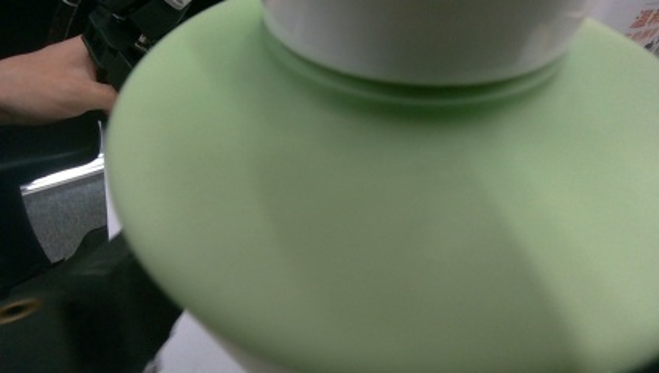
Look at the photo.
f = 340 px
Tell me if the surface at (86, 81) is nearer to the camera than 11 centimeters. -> No
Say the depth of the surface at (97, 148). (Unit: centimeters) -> 31.6 centimeters
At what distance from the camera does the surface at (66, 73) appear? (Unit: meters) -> 0.267 meters
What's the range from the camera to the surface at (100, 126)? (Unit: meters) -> 0.320 meters
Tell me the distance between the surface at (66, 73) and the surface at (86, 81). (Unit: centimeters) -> 1.7 centimeters
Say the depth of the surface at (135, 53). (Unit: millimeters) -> 251 millimeters
